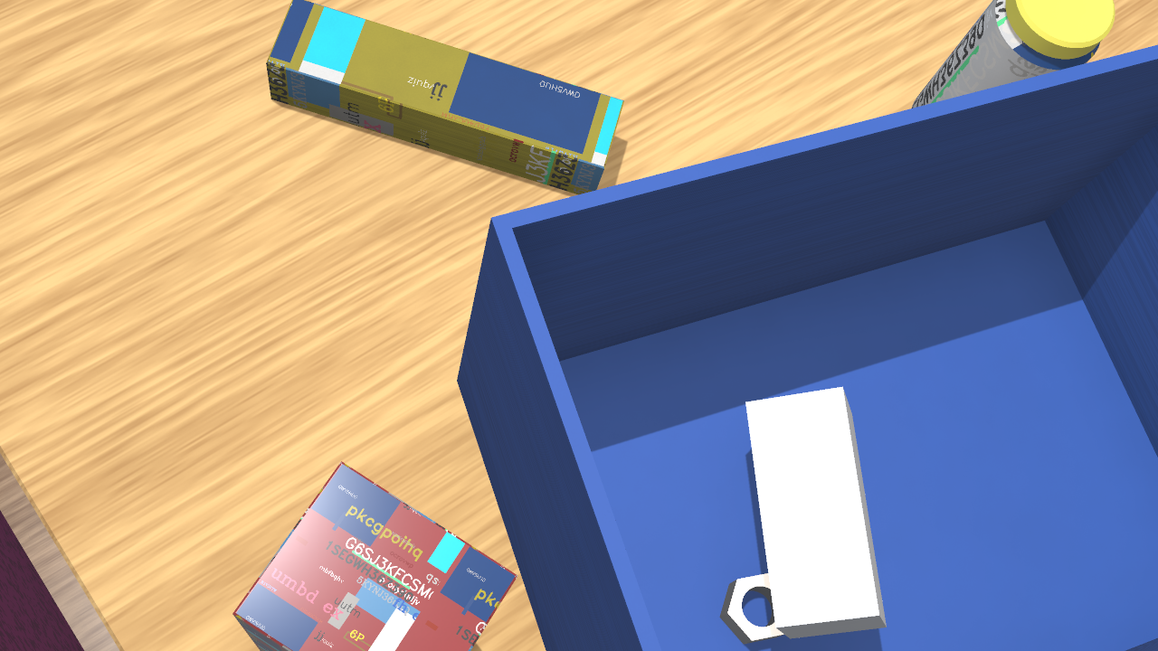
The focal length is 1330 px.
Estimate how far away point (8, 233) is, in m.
0.718
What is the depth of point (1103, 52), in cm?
86.5
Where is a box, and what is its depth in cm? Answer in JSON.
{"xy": [441, 98], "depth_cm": 73.6}
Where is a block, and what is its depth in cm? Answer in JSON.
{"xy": [814, 514], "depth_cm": 65.0}
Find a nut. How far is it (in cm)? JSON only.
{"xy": [737, 616], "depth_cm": 68.7}
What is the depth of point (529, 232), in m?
0.534
